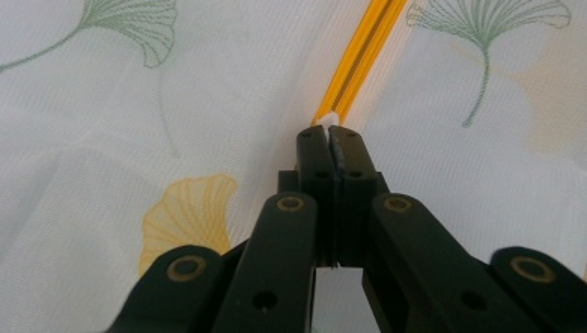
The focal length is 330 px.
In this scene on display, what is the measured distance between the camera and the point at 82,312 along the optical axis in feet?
0.311

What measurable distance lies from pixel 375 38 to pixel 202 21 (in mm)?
60

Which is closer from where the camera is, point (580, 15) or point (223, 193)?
point (223, 193)

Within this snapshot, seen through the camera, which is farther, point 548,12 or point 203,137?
point 548,12

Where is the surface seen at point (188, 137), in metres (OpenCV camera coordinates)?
(-0.033, -0.009, 0.105)

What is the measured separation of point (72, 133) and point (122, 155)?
0.63 inches

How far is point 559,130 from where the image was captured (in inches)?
4.80

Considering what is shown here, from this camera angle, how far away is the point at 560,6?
4.99 inches

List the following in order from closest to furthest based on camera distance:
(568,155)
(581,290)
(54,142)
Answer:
(581,290) < (54,142) < (568,155)

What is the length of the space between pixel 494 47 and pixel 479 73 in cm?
1.3

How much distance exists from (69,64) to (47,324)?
7.7 centimetres

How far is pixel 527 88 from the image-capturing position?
0.398 ft

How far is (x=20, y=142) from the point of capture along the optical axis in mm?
99

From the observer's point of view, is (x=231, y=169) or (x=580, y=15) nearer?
(x=231, y=169)

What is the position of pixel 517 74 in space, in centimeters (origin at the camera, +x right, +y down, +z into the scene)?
(8.6, -3.5, 12.1)

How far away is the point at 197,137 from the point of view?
105 millimetres

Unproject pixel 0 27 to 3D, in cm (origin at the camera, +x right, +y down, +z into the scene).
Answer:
(-9.1, -4.3, 10.4)

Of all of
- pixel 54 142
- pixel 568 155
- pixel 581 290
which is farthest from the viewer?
pixel 568 155

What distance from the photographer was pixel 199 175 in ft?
0.340

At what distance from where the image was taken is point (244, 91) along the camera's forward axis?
0.355 feet

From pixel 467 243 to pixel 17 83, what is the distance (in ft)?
0.506

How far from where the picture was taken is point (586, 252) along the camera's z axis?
0.390ft

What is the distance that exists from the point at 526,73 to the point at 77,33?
0.160 metres
